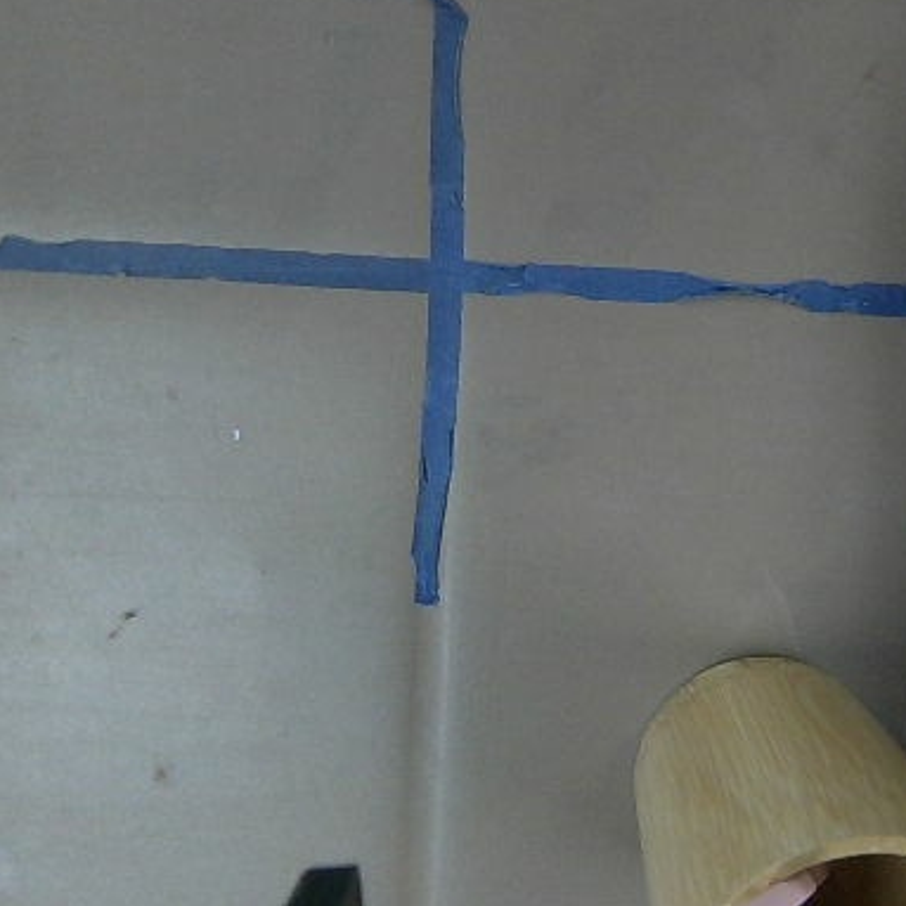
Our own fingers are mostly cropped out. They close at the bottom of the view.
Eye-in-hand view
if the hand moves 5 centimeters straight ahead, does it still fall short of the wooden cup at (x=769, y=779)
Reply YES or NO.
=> YES
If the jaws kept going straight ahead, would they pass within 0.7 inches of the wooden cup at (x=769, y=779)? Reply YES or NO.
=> NO
